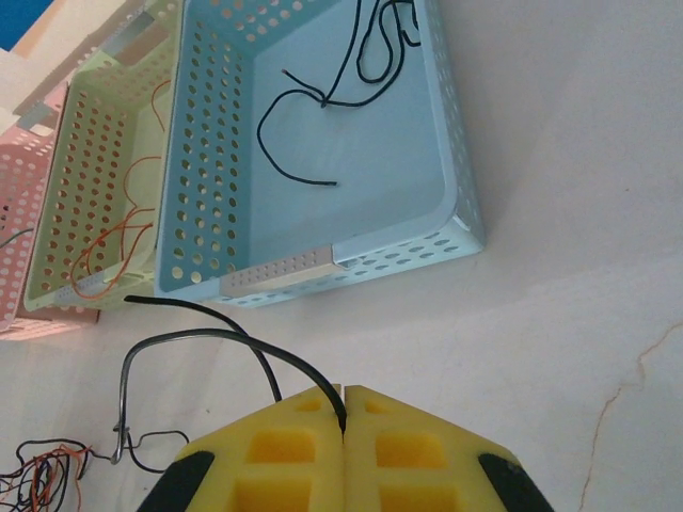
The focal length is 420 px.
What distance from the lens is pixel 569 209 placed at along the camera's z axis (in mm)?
226

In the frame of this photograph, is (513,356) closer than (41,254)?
Yes

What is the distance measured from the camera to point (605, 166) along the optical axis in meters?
0.222

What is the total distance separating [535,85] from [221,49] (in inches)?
11.14

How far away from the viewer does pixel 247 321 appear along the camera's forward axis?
1.106 ft

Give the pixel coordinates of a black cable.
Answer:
[227,335]

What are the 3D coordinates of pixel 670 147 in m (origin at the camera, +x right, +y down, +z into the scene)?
(0.166, -0.054, 0.208)

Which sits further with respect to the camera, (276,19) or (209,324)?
(276,19)

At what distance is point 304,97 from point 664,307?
11.83 inches

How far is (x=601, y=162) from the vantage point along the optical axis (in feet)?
0.734

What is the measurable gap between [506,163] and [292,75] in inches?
8.82

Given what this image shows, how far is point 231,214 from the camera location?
349 millimetres

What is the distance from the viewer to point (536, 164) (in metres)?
0.243

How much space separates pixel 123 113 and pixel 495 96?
0.457m

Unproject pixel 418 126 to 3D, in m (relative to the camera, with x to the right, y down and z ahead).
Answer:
(0.055, -0.090, 0.292)

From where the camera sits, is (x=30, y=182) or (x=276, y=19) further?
(x=30, y=182)

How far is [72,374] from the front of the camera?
0.466 metres

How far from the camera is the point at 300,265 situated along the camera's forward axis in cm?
21.2
